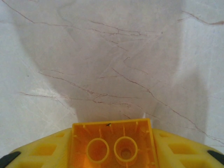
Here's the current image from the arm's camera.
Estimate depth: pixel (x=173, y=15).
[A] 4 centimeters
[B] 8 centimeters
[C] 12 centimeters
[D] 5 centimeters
[B]
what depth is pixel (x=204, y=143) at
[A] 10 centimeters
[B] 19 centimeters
[A]
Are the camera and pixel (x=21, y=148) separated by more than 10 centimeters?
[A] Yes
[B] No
[B]
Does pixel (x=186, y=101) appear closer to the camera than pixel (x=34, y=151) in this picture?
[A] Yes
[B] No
[B]
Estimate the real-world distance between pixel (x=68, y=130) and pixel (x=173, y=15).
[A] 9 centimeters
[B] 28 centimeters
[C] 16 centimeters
[A]
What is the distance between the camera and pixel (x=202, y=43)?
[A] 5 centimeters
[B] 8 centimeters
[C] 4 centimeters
[B]
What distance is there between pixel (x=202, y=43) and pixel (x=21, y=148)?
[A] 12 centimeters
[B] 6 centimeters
[A]
